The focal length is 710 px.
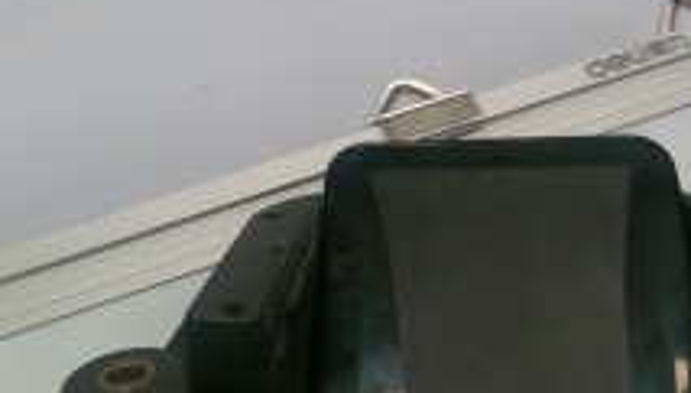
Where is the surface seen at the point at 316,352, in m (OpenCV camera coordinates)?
(-0.003, 0.018, 0.079)

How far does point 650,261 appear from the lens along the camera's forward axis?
0.078m

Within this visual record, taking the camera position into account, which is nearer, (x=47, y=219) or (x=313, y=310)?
(x=313, y=310)

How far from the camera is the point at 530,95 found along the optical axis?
0.437ft

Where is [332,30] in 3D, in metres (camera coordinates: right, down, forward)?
(-0.002, -0.039, 0.171)

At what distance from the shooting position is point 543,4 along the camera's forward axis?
0.546 feet

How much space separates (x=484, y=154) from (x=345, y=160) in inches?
0.69

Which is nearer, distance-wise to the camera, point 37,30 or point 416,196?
point 416,196

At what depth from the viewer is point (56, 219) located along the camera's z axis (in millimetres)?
152

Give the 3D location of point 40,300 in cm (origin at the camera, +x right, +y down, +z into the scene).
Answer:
(-5.2, 1.8, 12.8)

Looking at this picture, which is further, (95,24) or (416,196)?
(95,24)

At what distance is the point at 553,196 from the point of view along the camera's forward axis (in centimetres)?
8.4

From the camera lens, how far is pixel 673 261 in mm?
78

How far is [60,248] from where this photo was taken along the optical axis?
0.431 feet

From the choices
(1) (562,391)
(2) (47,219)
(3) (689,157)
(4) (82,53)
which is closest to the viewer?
(1) (562,391)

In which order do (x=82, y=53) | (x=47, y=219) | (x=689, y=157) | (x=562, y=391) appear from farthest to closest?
(x=82, y=53)
(x=47, y=219)
(x=689, y=157)
(x=562, y=391)

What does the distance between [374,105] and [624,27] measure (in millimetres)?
61

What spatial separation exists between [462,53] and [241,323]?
11.0 centimetres

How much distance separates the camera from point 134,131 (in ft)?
0.533

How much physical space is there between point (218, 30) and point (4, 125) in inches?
2.07

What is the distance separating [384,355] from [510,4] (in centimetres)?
11.7

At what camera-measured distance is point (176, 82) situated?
169 mm

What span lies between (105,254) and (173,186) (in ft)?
0.087
